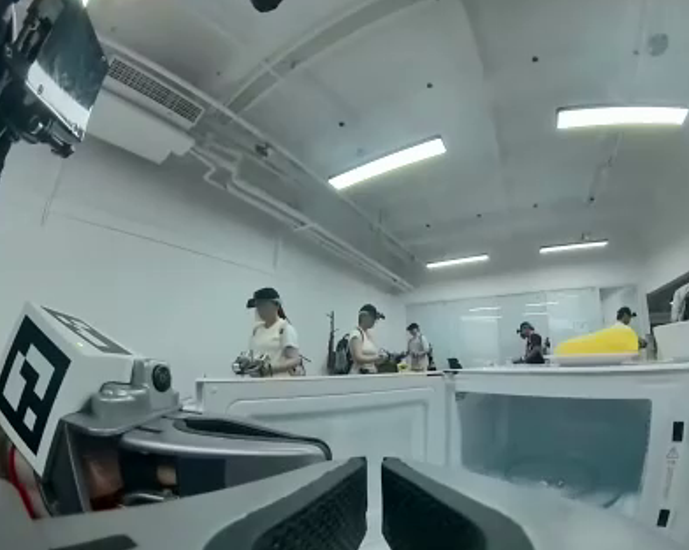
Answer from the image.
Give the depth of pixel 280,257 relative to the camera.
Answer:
The camera is 12.8 feet from pixel 280,257.
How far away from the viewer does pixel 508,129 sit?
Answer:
Estimated at 8.7 feet.
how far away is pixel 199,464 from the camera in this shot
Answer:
The camera is 0.3 feet from pixel 199,464.
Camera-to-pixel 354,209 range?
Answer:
The camera is 14.3 feet from pixel 354,209.
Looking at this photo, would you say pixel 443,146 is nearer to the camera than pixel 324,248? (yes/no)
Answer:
yes
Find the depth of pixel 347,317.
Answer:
The depth is 15.0 feet.
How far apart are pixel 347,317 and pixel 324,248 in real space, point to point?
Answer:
Roughly 4.0 feet.
